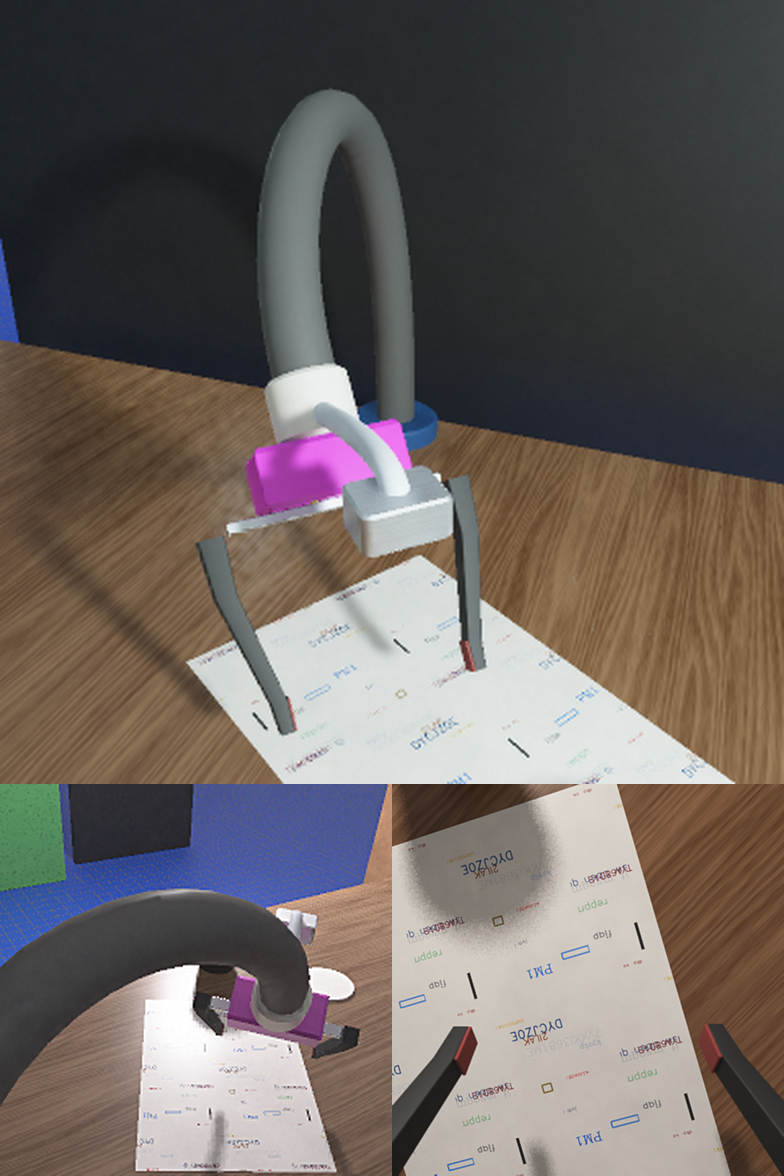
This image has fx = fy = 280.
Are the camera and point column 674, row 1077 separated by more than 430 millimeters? no
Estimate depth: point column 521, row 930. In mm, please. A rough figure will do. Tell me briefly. Depth: 182 millimeters.
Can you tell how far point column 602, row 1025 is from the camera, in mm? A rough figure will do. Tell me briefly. 180 millimeters or so.
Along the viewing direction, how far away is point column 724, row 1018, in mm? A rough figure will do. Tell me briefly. I'd estimate 177 millimeters.
